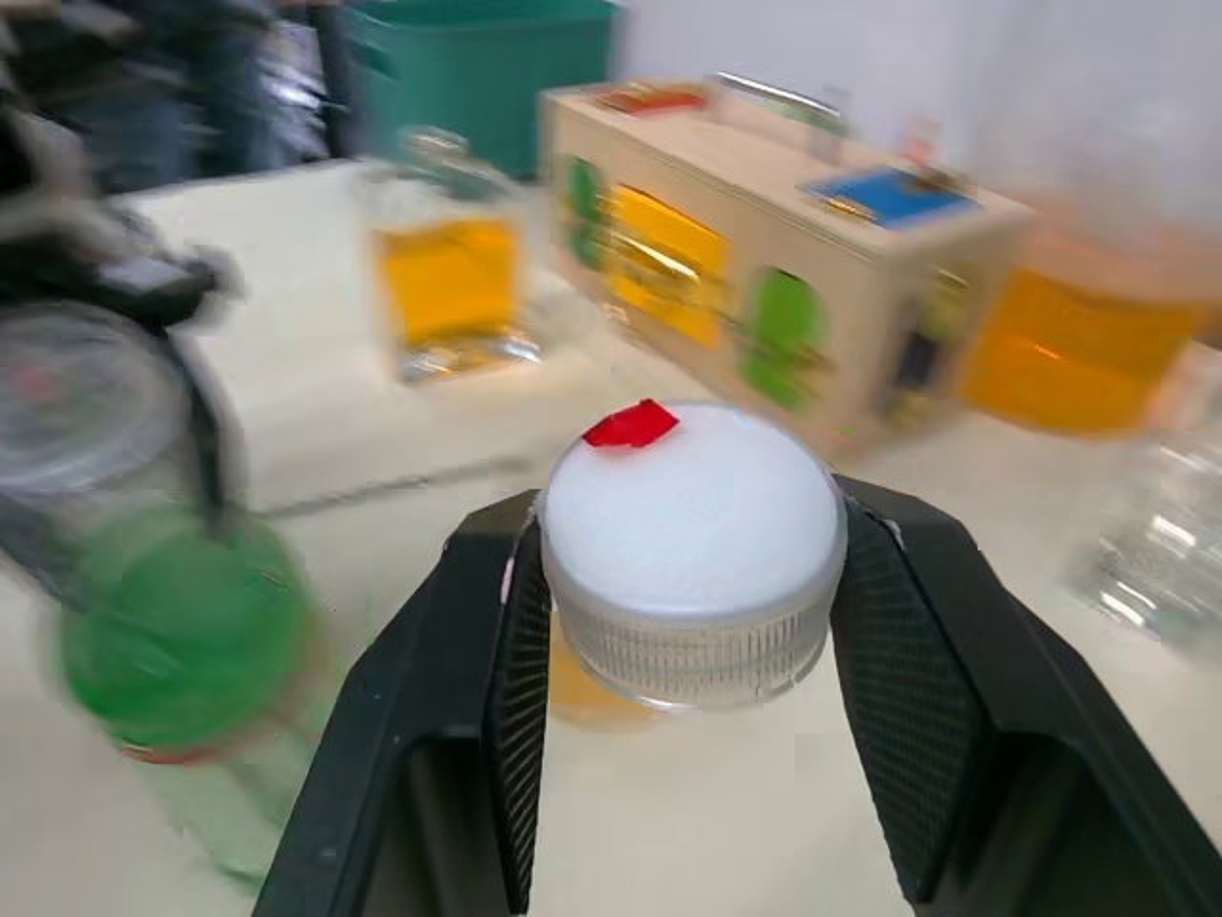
Q1. In the image, is the white cap located at (694, 545) up or down from the little orange liquid?
A1. Down.

Q2. Taking the white cap located at (694, 545) as the reference, is the little orange liquid closer or farther from the camera's point of view?
A2. Farther.

Q3. Taking the little orange liquid as the fixed target, in which direction, right or left, must the white cap located at (694, 545) travel within the frame?
A3. Left.

Q4. In the robot's view, is the white cap located at (694, 545) wider than 2 inches? Return a boolean.
A4. False

